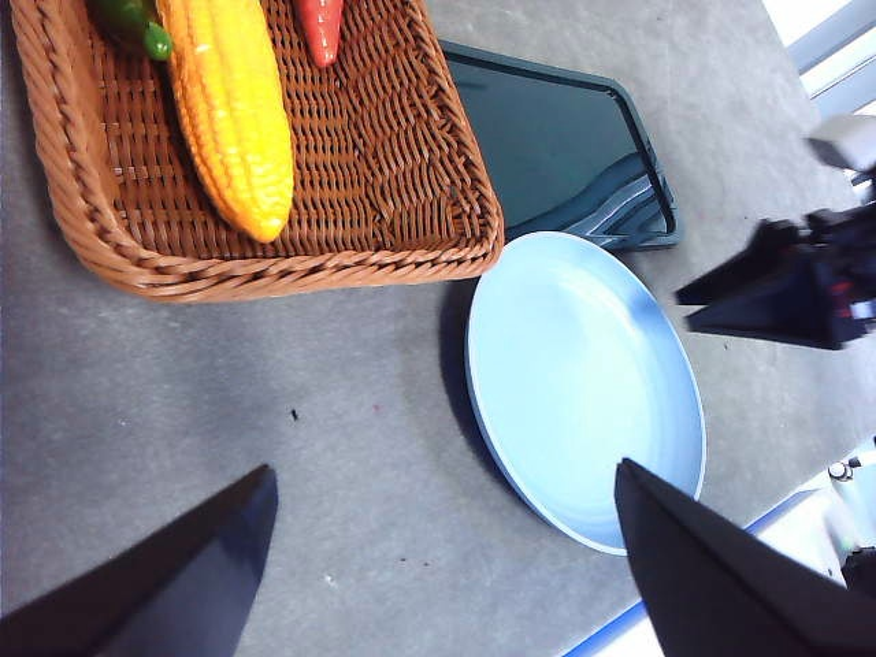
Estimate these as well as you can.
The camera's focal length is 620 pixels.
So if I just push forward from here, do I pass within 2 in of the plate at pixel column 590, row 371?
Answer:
no
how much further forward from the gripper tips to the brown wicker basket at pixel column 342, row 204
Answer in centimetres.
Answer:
about 23.4 cm
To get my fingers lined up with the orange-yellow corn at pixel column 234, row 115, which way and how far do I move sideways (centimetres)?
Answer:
left by 9.0 cm
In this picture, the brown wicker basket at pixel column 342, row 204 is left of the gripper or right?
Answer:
left
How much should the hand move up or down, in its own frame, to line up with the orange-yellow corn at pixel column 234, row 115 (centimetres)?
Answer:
up by 6.3 cm
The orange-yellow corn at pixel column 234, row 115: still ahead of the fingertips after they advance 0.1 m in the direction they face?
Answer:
yes
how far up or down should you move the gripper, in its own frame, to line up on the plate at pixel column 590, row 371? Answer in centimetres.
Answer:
down by 10.2 cm
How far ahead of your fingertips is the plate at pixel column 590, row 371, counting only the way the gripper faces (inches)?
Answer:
about 10.9 in
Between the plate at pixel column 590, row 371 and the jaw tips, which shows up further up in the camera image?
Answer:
the plate at pixel column 590, row 371
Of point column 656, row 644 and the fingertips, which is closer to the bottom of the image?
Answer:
point column 656, row 644
